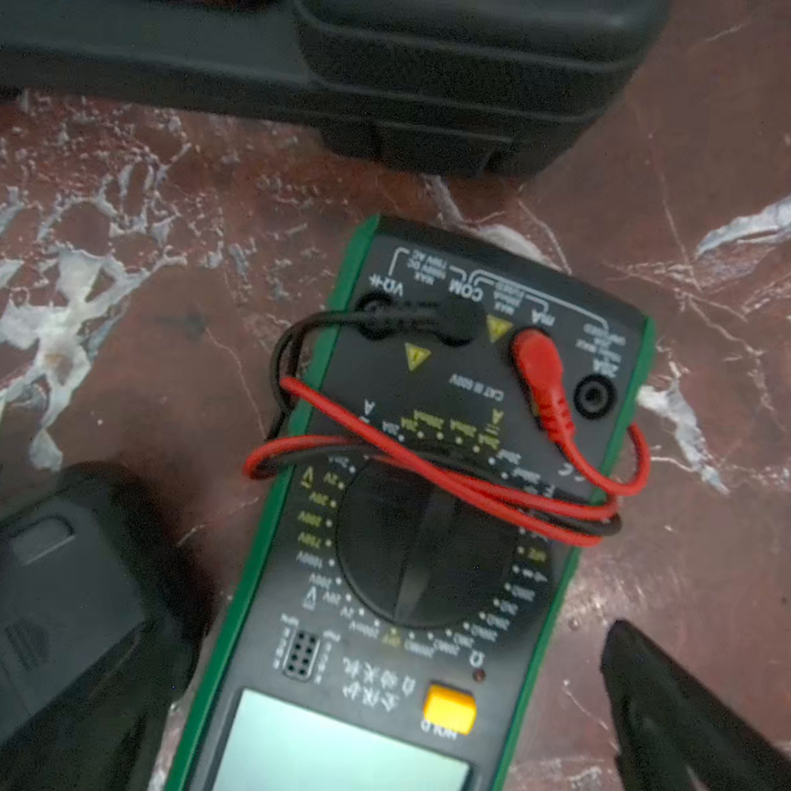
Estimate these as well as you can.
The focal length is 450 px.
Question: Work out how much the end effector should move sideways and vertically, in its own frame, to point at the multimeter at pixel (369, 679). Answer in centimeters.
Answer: left: 0.4 and down: 2.7

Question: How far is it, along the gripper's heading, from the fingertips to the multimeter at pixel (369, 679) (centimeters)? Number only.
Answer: 0.9

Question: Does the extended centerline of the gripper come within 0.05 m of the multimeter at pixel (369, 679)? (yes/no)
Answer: Yes.

